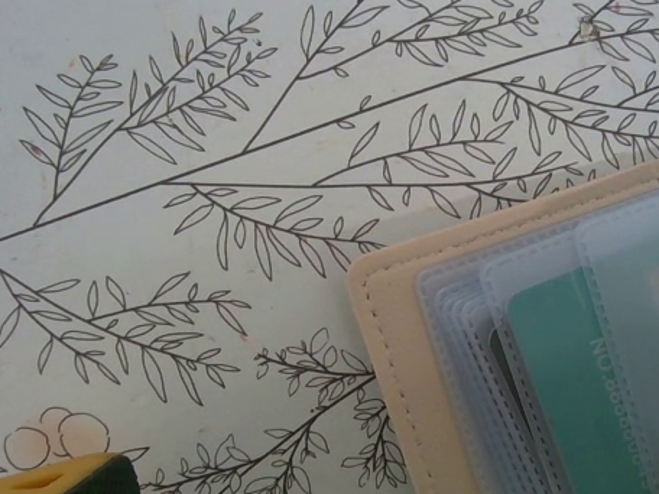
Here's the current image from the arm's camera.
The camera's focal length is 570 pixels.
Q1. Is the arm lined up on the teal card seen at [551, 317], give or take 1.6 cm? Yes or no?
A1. No

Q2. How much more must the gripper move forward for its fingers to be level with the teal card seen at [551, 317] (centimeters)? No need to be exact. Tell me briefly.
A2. It's 1 cm.

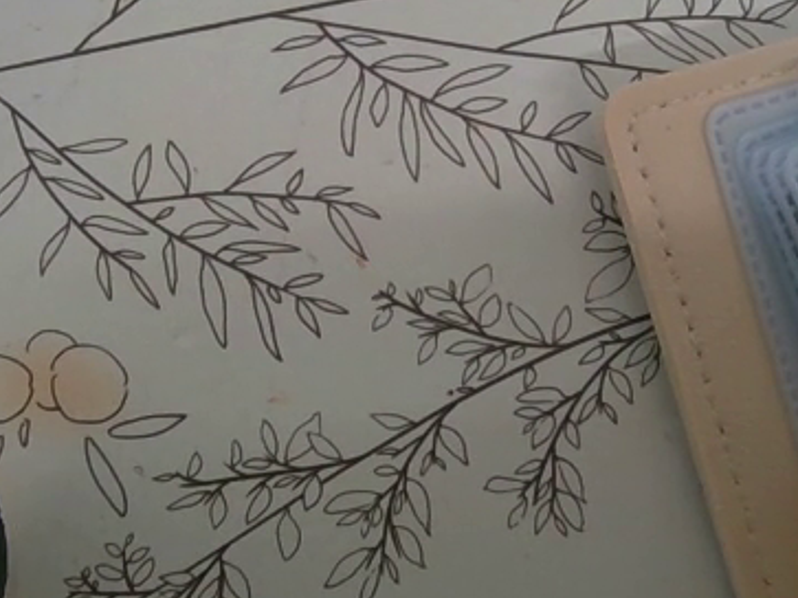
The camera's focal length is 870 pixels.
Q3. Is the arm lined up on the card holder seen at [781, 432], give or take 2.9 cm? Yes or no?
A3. No

